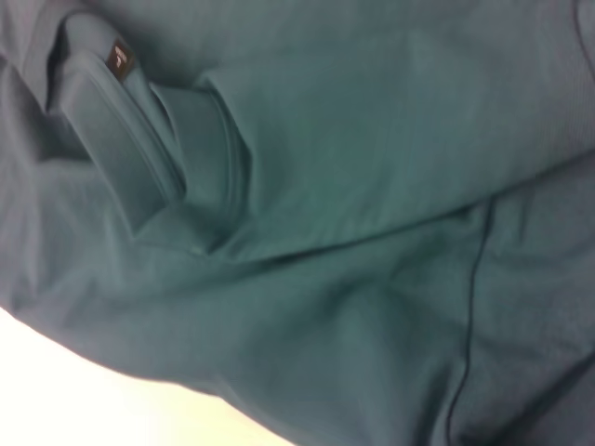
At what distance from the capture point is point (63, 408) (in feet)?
0.99

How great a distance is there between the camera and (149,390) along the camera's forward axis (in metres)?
0.27

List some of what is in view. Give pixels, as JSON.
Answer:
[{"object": "collar", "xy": [139, 139]}]

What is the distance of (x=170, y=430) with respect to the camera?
262mm
